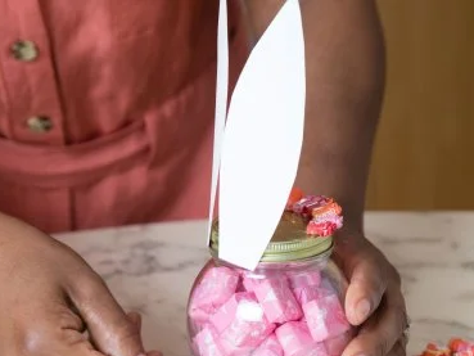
1. Work out how long the gold metal jar lid is. (Unit: mm) Format: JSON
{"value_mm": 64}
2. distance the glass jar at (x=272, y=329) and the gold metal jar lid at (x=285, y=240)
(Unit: mm) Format: JSON
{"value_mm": 48}
